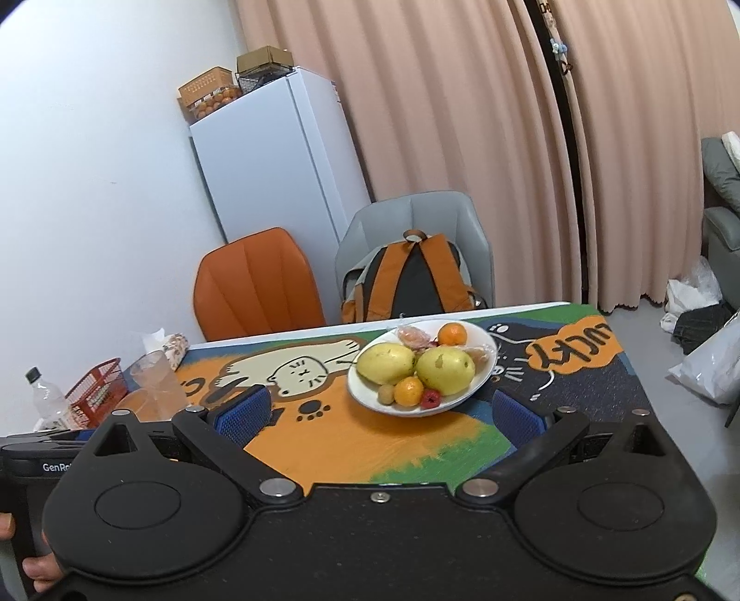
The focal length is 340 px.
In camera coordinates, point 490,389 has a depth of 0.425 m.
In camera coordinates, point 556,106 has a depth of 1.181 m.
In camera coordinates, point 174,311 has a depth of 1.054 m.
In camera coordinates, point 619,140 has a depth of 1.177 m.
